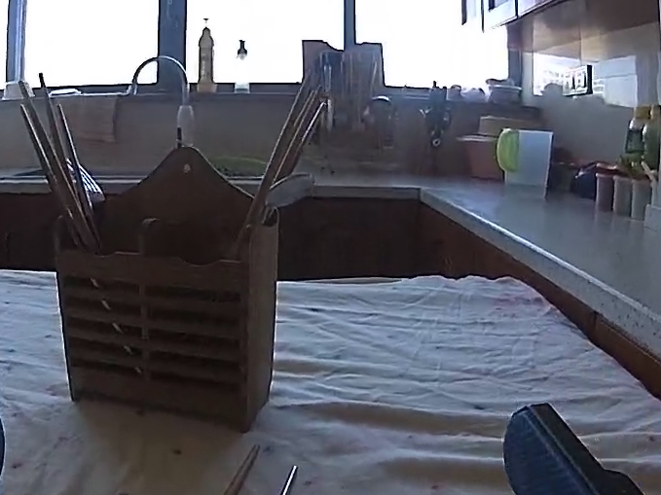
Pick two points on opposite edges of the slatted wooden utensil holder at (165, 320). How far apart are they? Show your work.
Physical span ~ 18.8 cm
Edges: (161, 408), (171, 153)
Apparent span = sqrt((171 - 161)**2 + (408 - 153)**2) = 255 px
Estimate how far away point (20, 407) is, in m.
0.402
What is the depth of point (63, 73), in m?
2.248
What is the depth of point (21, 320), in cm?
59.1
